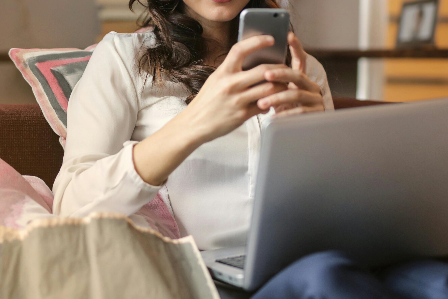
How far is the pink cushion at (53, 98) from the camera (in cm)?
122.4
